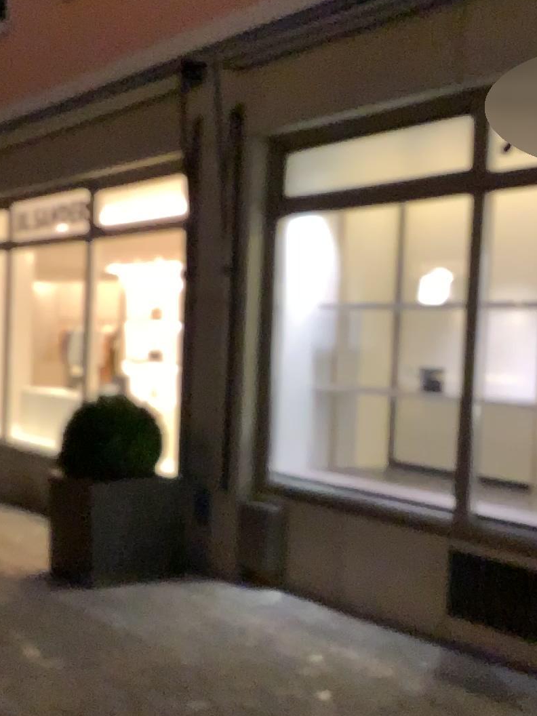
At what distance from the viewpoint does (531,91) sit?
466 centimetres

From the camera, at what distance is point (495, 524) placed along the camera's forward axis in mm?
4774

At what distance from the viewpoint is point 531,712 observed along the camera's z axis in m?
4.01

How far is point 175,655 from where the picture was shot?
179 inches

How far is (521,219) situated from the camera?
16.4ft

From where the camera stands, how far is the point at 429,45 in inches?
197
